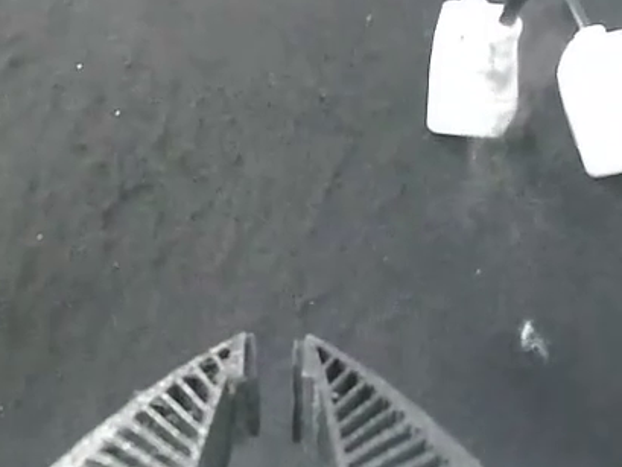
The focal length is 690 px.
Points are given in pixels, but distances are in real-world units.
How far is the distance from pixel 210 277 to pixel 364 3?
0.131 metres

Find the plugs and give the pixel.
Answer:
[476, 69]

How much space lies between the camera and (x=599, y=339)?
22.9 centimetres

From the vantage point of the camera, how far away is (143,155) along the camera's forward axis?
26.4 centimetres

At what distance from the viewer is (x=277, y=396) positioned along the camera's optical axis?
22.6 centimetres

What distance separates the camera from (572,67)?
261 millimetres

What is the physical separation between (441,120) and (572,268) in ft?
0.229

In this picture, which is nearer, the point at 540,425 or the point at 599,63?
the point at 540,425

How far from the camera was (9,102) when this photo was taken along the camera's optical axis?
27.6 centimetres

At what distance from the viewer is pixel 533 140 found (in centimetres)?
25.9

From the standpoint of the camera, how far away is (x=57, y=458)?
0.217 m

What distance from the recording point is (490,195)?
251 millimetres

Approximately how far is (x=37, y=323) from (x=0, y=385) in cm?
2.4

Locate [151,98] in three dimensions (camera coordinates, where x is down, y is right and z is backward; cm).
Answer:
(-5.3, -6.3, -27.4)

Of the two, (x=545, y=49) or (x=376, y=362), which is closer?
(x=376, y=362)

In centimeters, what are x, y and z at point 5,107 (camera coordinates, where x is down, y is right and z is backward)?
(-5.0, -12.1, -27.5)

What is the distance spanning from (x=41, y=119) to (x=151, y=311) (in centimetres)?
9.3

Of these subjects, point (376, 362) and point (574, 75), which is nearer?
point (376, 362)
